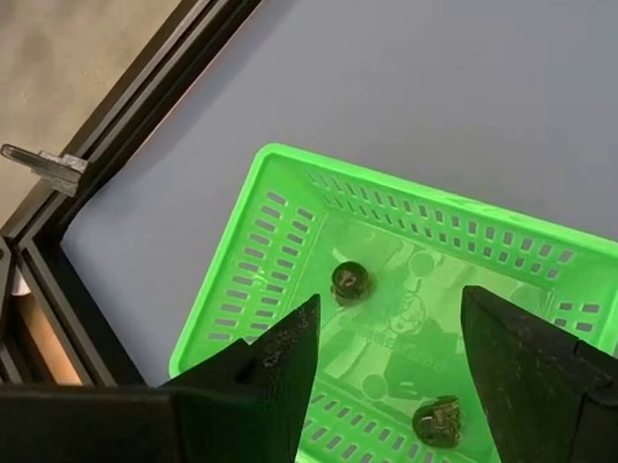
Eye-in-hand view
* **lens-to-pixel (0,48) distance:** 1.81 meters
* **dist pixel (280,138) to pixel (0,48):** 2.11 meters
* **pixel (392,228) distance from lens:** 0.21 meters
